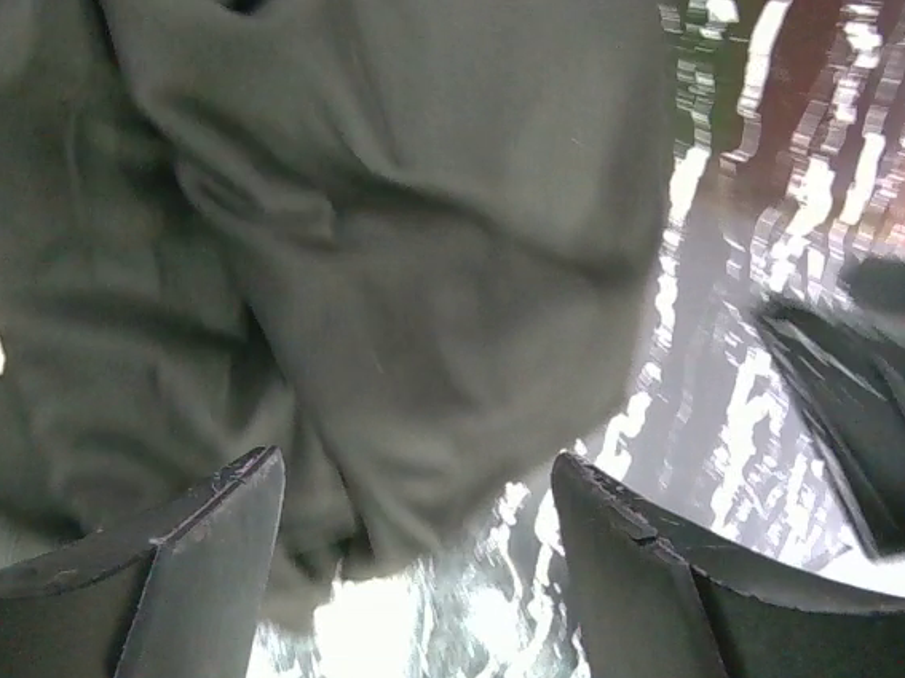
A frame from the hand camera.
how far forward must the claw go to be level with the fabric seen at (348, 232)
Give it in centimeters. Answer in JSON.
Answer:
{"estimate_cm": 8.8}
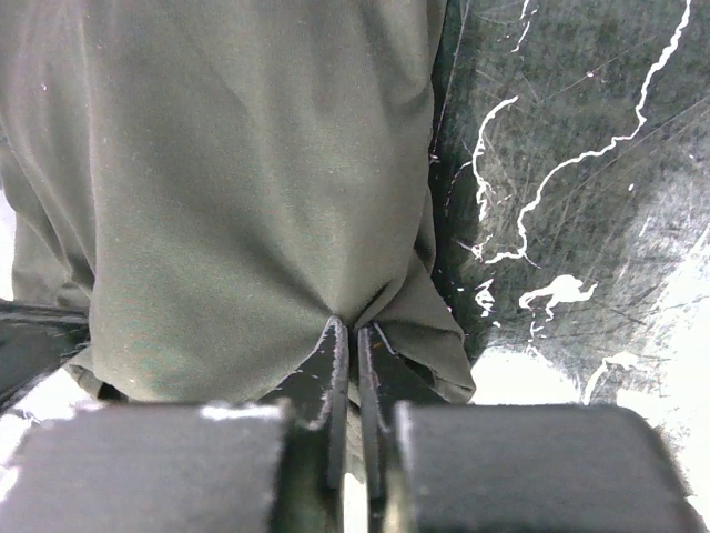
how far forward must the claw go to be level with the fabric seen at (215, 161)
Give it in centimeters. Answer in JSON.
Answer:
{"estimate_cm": 3.9}
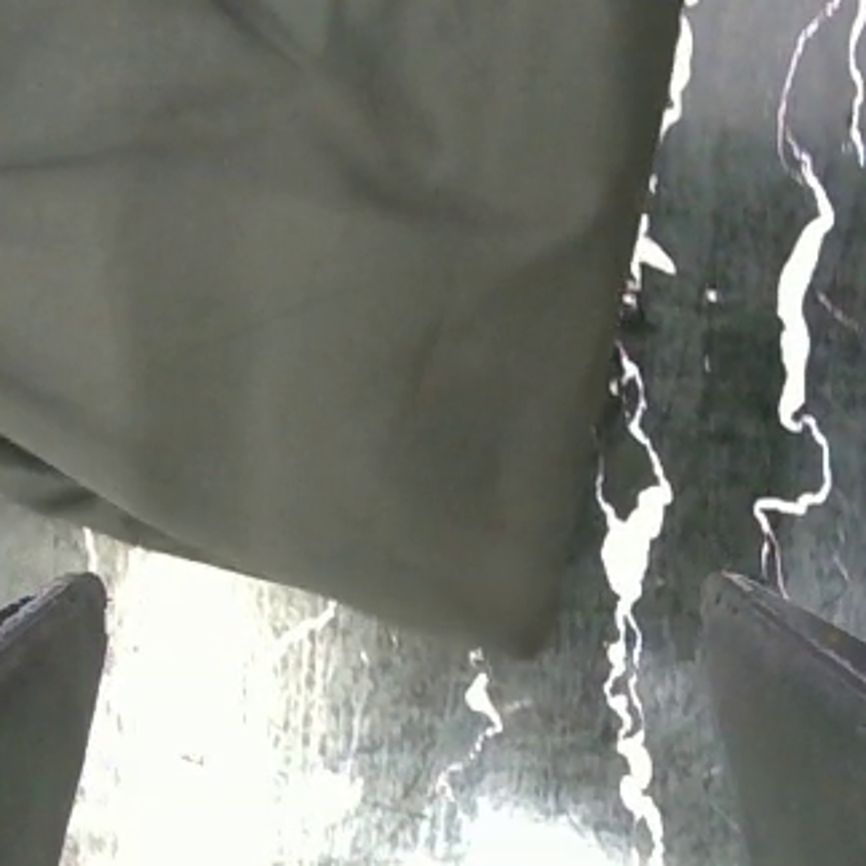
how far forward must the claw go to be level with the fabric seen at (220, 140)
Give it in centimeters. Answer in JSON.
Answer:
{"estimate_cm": 14.5}
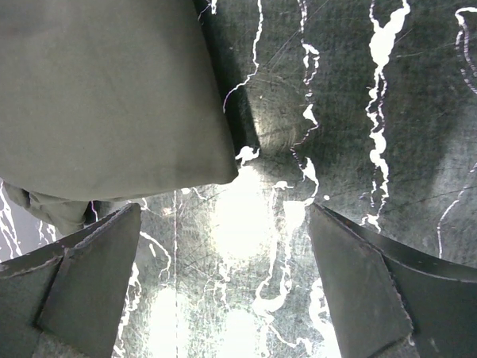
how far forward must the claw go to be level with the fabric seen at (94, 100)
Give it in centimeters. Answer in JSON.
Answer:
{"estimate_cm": 7.4}
